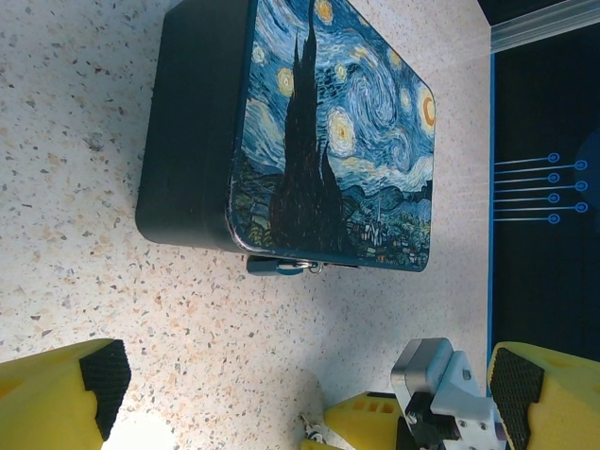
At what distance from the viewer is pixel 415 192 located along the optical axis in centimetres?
23.5

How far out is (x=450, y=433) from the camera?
17.8 centimetres

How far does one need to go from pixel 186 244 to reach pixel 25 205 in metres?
0.062

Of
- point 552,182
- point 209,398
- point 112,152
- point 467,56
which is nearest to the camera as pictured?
point 112,152

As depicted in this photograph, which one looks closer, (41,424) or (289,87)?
(41,424)

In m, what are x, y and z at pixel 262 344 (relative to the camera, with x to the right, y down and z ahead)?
(-0.024, 0.076, 0.234)

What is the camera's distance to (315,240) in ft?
0.516

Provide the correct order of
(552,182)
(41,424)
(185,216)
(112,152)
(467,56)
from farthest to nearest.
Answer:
(552,182), (467,56), (112,152), (185,216), (41,424)

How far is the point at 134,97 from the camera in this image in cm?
17.5

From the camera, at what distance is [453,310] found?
50.0 centimetres

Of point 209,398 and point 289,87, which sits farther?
point 209,398

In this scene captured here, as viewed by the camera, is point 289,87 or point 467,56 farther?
point 467,56

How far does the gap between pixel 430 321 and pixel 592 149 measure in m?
0.458

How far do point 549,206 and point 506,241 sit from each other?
0.305 feet

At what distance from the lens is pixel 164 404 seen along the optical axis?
0.183 m

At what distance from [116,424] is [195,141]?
13.2cm

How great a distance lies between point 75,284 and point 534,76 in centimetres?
82.7

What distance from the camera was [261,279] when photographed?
0.235 metres

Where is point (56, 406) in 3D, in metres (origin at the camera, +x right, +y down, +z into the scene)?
(-0.046, 0.034, 0.069)

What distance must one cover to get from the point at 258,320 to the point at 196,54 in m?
0.154

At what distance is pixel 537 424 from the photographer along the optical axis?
7.5 centimetres

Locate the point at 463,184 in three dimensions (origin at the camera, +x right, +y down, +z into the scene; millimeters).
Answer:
(243, -60, 544)

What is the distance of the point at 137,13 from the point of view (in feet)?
0.579
